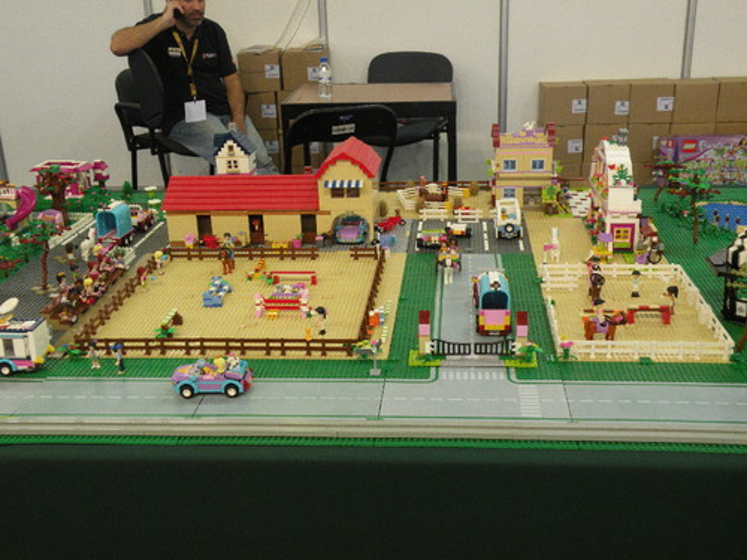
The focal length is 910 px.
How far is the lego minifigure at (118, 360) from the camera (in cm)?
137.1
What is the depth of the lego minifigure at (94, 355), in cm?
139.3
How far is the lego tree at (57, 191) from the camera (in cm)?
214.4
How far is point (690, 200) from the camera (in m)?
1.805
